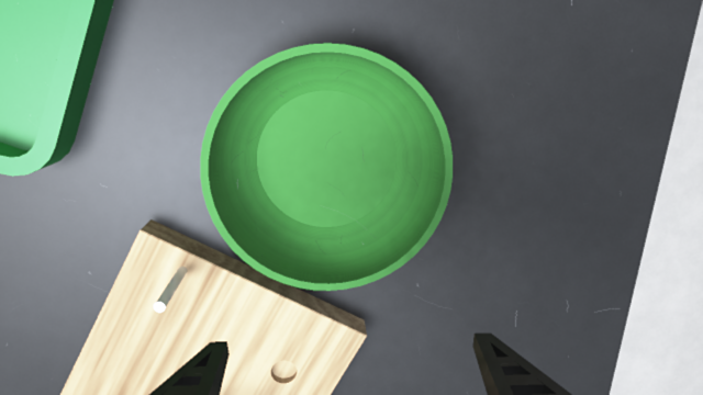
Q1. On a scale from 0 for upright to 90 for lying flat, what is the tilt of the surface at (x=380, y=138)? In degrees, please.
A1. 90°

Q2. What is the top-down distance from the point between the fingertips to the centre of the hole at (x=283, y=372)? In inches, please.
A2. 3.3 inches

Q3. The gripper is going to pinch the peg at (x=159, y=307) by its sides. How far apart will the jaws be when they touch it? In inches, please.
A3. 0.2 inches

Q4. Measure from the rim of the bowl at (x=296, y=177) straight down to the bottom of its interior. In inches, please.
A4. 1.2 inches

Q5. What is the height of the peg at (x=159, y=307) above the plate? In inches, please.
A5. 1.4 inches

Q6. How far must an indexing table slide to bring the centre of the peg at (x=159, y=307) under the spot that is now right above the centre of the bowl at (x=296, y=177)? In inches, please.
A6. 3.3 inches

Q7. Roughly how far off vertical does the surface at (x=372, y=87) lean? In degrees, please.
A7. 44°

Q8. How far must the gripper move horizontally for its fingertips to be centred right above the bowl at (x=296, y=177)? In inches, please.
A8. 1.1 inches

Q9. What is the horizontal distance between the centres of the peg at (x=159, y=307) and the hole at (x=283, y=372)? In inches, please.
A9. 2.9 inches

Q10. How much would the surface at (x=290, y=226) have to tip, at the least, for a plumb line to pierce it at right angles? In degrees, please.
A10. 38°

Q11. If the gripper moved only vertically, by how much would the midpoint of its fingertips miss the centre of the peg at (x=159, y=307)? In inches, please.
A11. 3.0 inches

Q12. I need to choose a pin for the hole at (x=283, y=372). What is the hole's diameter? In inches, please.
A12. 0.5 inches

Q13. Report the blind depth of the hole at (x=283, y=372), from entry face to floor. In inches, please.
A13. 0.2 inches

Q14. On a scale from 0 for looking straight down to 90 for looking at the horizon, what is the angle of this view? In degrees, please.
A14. 16°

